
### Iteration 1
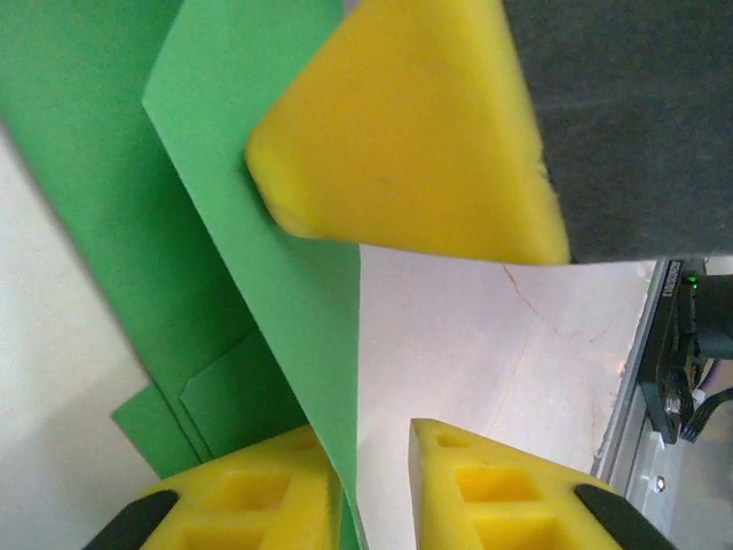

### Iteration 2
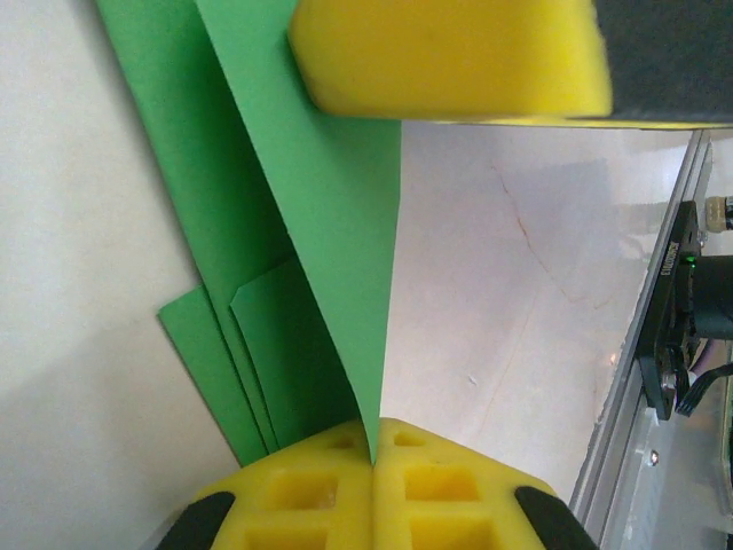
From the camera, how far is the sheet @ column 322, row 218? 69mm.
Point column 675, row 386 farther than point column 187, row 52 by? 227mm.
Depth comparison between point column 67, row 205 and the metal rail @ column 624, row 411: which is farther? The metal rail @ column 624, row 411.
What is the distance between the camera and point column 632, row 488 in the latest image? 263mm.
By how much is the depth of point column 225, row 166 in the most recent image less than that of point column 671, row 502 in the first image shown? 238mm.
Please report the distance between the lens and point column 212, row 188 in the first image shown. 61mm.
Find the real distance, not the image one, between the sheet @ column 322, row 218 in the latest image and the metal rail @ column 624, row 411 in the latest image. 260mm.
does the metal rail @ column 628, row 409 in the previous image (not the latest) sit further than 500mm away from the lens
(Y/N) N.
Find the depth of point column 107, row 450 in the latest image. 63mm.
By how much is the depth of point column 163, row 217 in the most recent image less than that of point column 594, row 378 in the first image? 153mm.
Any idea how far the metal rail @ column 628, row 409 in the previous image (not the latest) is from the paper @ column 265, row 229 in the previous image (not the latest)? 271mm.
